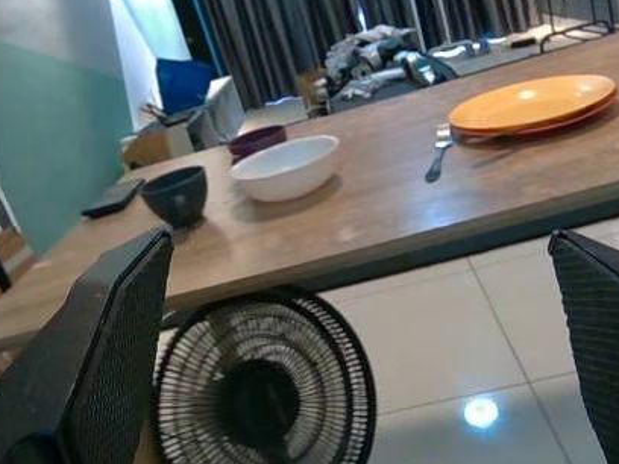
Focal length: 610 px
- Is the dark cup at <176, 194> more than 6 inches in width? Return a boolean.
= false
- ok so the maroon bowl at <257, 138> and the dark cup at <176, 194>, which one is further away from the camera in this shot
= maroon bowl
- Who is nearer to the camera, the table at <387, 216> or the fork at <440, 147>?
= table
